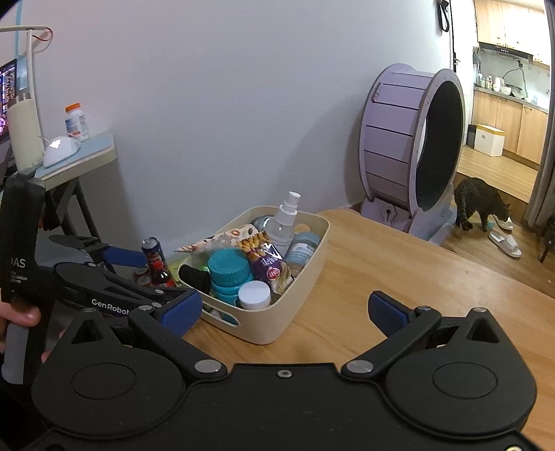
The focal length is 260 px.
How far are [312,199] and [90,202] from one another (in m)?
0.95

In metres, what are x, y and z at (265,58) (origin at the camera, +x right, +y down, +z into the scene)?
(-0.066, -0.613, 0.775)

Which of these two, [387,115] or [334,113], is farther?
[334,113]

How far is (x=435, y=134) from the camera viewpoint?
4.466 feet

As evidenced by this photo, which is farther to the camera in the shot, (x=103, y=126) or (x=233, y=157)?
(x=233, y=157)

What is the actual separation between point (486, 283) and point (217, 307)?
38.3 centimetres

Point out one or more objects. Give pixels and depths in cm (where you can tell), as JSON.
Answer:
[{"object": "purple snack packet", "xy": [271, 267], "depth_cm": 26.5}, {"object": "container", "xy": [301, 277]}]

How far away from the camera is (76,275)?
0.14 m

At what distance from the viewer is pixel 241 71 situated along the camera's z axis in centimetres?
75.2

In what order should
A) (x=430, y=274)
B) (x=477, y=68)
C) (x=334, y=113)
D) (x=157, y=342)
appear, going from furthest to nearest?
(x=477, y=68)
(x=334, y=113)
(x=430, y=274)
(x=157, y=342)

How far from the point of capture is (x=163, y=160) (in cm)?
74.3

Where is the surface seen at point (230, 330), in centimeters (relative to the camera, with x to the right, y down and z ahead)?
(-6.0, 11.2, 27.2)

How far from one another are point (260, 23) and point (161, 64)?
1.235ft

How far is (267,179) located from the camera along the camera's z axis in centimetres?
103.0

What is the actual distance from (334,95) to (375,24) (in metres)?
0.53

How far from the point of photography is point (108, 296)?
5.51 inches

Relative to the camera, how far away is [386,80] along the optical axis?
940 millimetres

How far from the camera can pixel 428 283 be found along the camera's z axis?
1.066 feet
